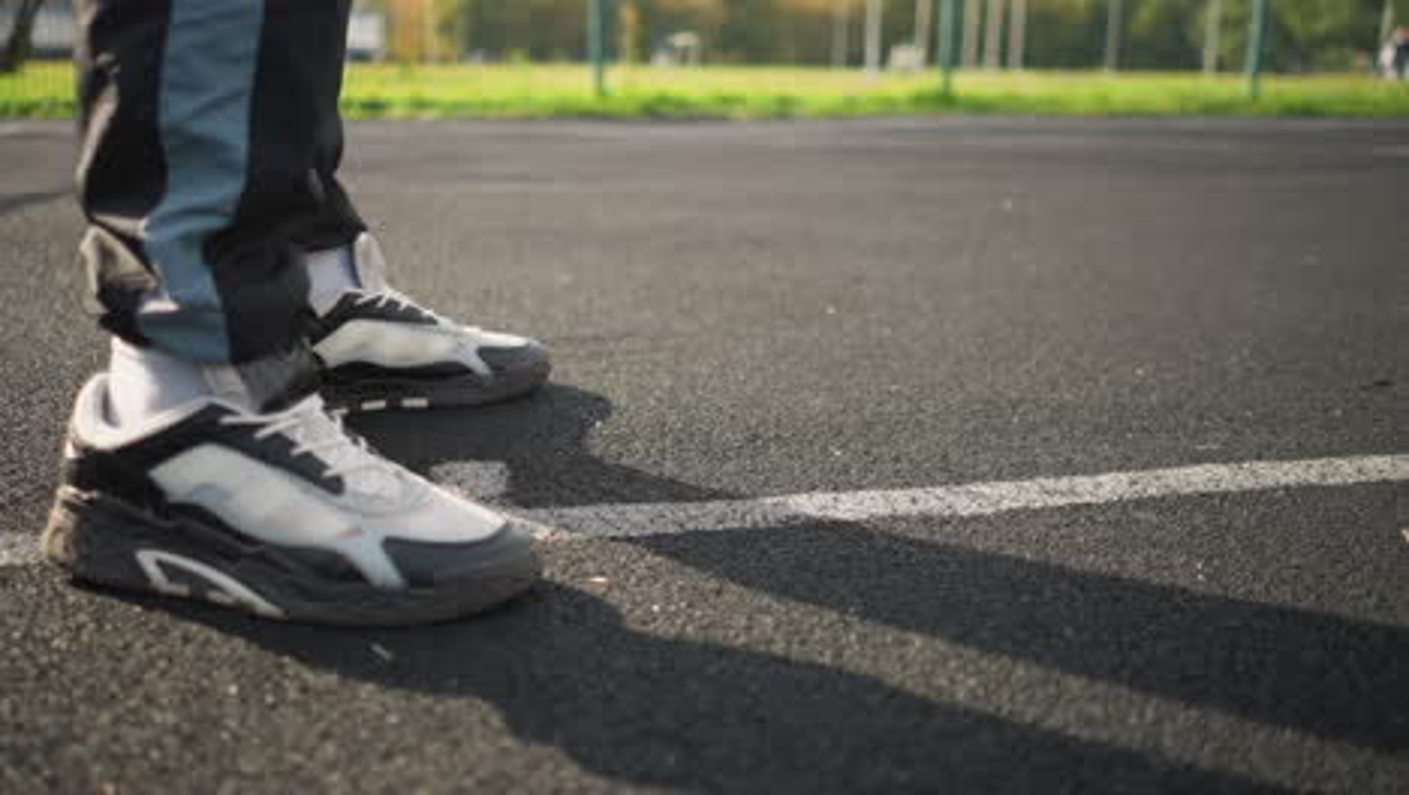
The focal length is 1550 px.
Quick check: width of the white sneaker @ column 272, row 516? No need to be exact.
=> About 13 cm.
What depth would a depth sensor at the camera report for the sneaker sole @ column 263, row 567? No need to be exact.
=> About 91 cm.
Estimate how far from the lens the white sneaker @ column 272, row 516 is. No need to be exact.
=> About 91 cm.
